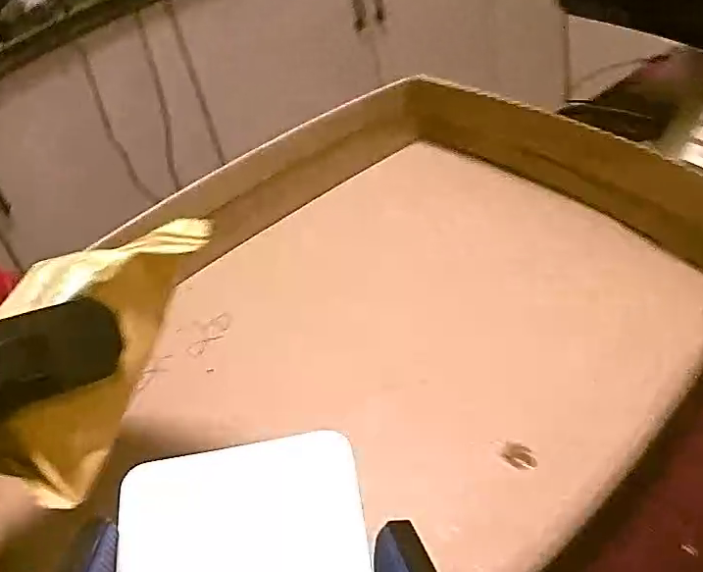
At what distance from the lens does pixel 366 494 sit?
17.4 cm

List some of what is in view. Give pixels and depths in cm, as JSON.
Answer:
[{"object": "white square box", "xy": [244, 552], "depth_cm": 10.3}]

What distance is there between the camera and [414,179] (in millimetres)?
302

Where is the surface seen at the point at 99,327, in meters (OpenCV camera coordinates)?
(-0.055, 0.008, 0.125)

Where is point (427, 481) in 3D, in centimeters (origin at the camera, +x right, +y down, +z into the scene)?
(2.4, 5.8, 17.5)

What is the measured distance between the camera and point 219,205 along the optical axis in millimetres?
263

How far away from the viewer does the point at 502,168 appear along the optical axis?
298mm

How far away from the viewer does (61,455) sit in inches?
4.85

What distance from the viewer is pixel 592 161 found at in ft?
0.823

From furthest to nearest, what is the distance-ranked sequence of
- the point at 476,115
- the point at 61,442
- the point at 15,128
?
the point at 15,128 > the point at 476,115 > the point at 61,442

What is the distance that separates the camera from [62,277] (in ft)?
0.456

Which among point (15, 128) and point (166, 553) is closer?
point (166, 553)

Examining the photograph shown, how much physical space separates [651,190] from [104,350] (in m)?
0.220

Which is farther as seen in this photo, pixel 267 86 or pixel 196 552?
pixel 267 86

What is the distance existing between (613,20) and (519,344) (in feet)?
0.836

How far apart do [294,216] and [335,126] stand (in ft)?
0.163

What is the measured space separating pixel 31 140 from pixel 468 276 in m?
0.747

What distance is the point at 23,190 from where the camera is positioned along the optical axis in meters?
0.779
